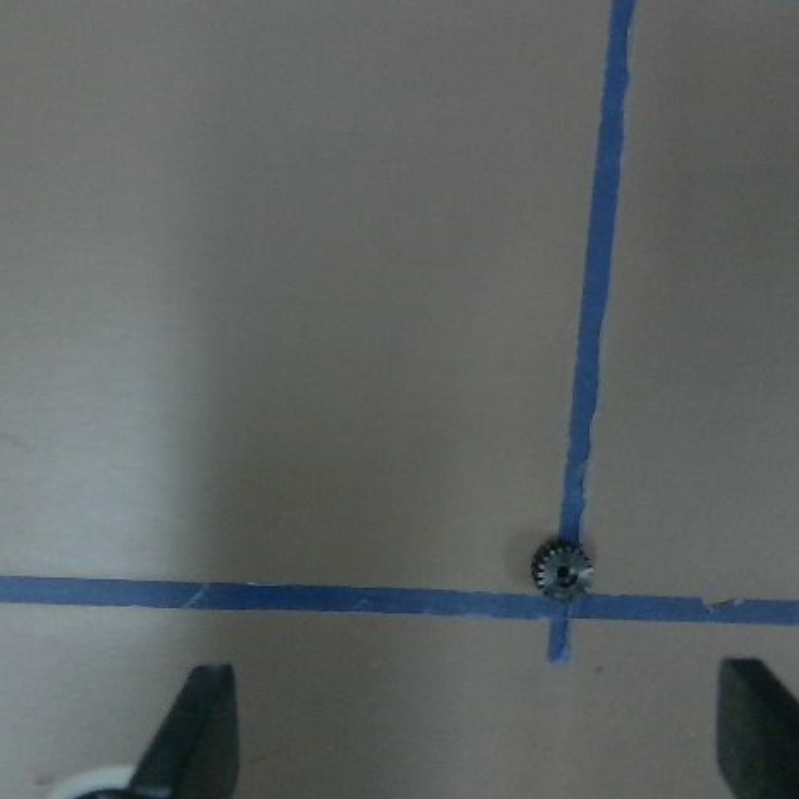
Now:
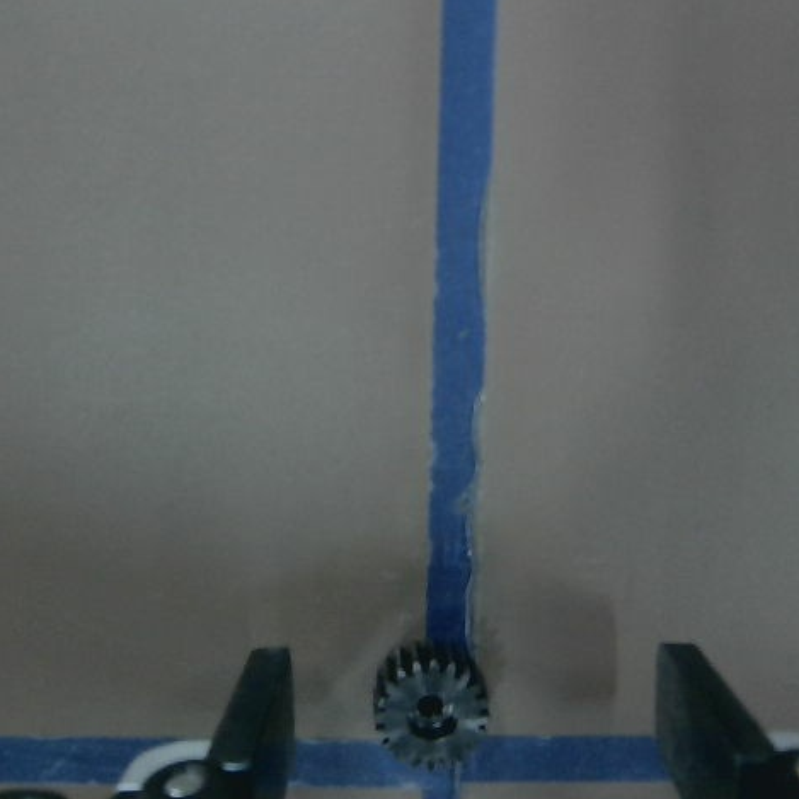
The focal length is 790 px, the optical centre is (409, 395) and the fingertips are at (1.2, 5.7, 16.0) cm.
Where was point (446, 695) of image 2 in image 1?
[571, 563]
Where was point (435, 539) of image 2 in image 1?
[566, 488]
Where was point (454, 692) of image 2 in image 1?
[575, 564]
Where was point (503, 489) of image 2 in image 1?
[603, 465]
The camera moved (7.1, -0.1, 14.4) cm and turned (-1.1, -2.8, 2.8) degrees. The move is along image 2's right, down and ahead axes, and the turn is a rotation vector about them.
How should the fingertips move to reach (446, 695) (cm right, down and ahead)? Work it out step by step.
Same point in image 1: (571, 563)
Lens distortion: small
Corrected for the turn = (571, 563) rotated by (1.1, 2.8, -2.8) degrees = (619, 540)
Disparity in x = 619 - 446 = 173 px
Pixels from centre = 619 - 409 = 210 px
Depth = (focal length * move right - pixels from centre * move ahead) / disparity = (790 * 7.1 - 210 * 14.4) / 173 = (5609 - 3024) / 173 = 2585 / 173 = 14.9 cm
Right of the camera = (x - centre x) * depth / focal length = (446 - 409) * 14.9 / 790 = 0.7 cm
Down from the camera = (y - centre y) * depth / focal length = (695 - 395) * 14.9 / 790 = 5.7 cm
Offset = (right, down, depth) - fingertips = (0.7, 5.7, 14.9) - (1.2, 5.7, 16.0) = (-0.5, 0.0, -1.1) cm
If I closed now, would that point be between the fingertips? yes
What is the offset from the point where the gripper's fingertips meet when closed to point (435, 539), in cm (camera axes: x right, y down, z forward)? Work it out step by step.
Same point in image 1: (566, 488)
Lens distortion: small
Corrected for the turn = (566, 488) rotated by (1.1, 2.8, -2.8) degrees = (610, 465)
Disparity in x = 610 - 435 = 175 px
Pixels from centre = 610 - 409 = 201 px
Depth = (focal length * move right - pixels from centre * move ahead) / disparity = (790 * 7.1 - 201 * 14.4) / 175 = (5609 - 2894.4) / 175 = 2714.6 / 175 = 15.5 cm
Right of the camera = (x - centre x) * depth / focal length = (435 - 409) * 15.5 / 790 = 0.5 cm
Down from the camera = (y - centre y) * depth / focal length = (539 - 395) * 15.5 / 790 = 2.8 cm
Offset = (right, down, depth) - fingertips = (0.5, 2.8, 15.5) - (1.2, 5.7, 16.0) = (-0.7, -2.9, -0.5) cm
If I closed now, would that point be between the fingertips? no
